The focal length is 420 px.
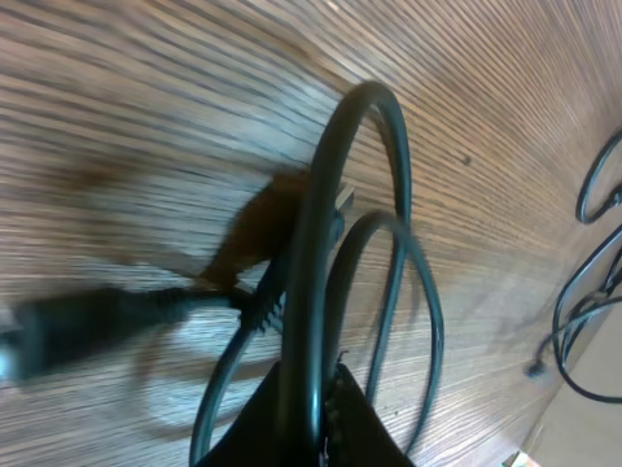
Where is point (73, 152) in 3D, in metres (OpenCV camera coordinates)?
(-0.048, -0.016, 0.085)

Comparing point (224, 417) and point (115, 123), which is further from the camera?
point (224, 417)

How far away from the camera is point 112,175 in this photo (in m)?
0.092

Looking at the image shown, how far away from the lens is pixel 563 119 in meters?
0.236

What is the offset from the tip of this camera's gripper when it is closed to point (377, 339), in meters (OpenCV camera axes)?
(0.033, 0.018, 0.110)

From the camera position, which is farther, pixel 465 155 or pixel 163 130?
pixel 465 155

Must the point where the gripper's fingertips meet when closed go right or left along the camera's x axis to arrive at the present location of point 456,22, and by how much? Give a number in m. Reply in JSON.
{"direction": "right", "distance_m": 0.049}

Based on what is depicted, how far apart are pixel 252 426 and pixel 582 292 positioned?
554mm

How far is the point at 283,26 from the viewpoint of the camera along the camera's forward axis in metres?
0.102

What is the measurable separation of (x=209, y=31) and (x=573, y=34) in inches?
7.45

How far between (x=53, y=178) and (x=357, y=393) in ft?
0.240

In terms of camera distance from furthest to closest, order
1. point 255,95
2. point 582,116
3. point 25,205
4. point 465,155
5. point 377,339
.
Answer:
point 582,116 > point 377,339 > point 465,155 > point 255,95 > point 25,205

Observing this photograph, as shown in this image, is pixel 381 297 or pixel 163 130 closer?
pixel 163 130

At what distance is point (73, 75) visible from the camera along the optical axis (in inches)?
3.13

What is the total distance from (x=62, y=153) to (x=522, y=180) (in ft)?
0.749

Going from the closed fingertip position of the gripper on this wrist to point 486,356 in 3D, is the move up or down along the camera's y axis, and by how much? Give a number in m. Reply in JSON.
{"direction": "down", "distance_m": 0.069}

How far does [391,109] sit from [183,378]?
0.353 ft

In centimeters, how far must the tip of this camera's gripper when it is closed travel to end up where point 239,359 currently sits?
4.9

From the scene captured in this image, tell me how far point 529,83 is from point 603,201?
248 millimetres

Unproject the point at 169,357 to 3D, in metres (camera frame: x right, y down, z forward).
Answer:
(-0.042, 0.037, 0.125)

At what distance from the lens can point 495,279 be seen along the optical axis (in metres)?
0.281

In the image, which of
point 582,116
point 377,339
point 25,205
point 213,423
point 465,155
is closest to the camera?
point 25,205

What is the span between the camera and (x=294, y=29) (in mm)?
104

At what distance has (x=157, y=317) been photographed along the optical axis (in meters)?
0.114

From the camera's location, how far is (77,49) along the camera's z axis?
0.256ft

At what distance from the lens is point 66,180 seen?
0.284 feet

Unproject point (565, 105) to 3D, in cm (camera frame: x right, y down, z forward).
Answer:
(14.1, -7.1, 22.9)
